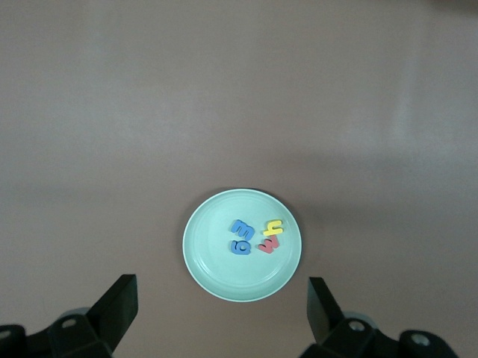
Q: How far forward until the jaws are level with the blue plate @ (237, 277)?
A: 341 millimetres.
